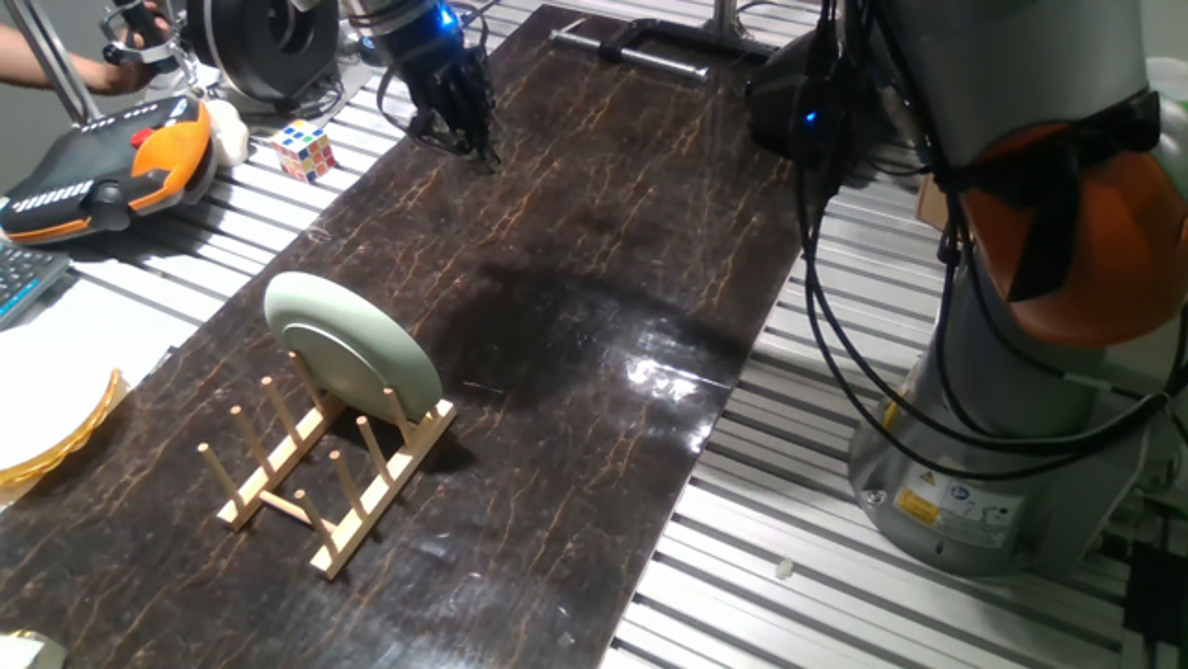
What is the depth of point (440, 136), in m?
0.75
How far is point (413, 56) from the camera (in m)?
0.71
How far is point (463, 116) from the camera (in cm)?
77.0
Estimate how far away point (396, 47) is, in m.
0.71
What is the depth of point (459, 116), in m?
0.77
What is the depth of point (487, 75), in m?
0.81
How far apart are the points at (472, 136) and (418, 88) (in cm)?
7.5
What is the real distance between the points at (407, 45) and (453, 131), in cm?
10.8
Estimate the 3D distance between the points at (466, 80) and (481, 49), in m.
0.05
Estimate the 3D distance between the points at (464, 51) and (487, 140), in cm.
8.4
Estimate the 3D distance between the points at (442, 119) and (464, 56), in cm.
6.0
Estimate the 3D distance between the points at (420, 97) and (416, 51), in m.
0.04
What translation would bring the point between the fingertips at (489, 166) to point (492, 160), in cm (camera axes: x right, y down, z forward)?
0.4, -0.5, -0.1
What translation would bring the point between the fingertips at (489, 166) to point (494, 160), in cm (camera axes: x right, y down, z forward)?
0.6, -0.5, -0.2
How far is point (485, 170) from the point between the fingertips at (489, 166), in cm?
1.8
